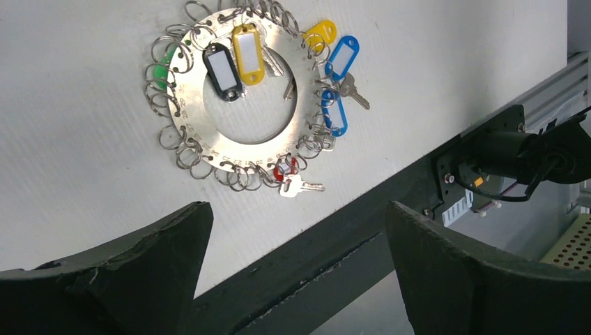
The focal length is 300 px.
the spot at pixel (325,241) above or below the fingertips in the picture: below
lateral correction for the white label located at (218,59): left
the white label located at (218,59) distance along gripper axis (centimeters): 14.5
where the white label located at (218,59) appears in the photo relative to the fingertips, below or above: above
